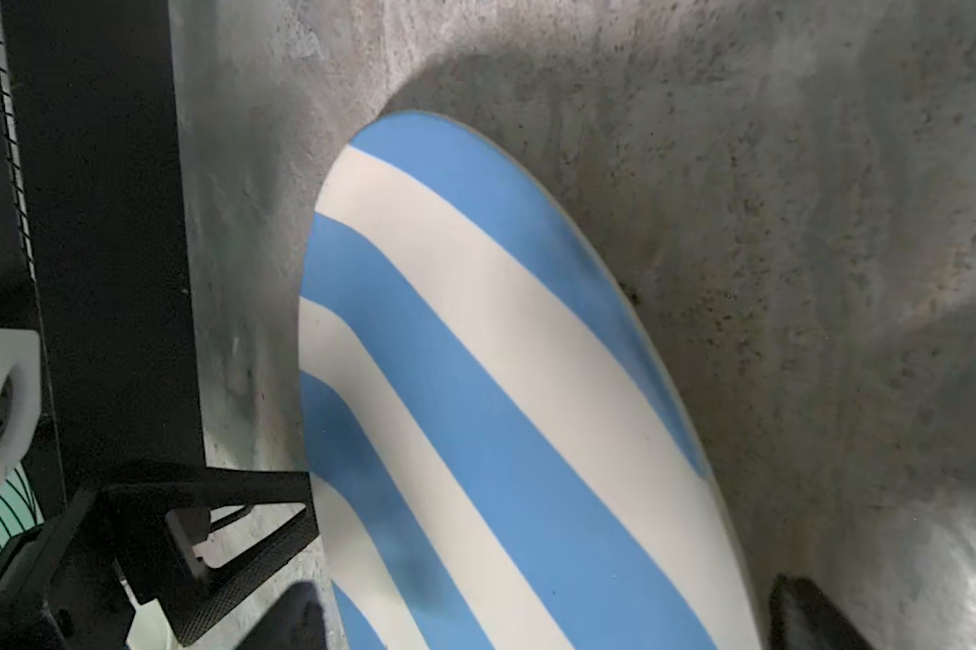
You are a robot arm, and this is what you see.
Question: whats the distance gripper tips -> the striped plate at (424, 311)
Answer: 8.4 cm from the fingertips.

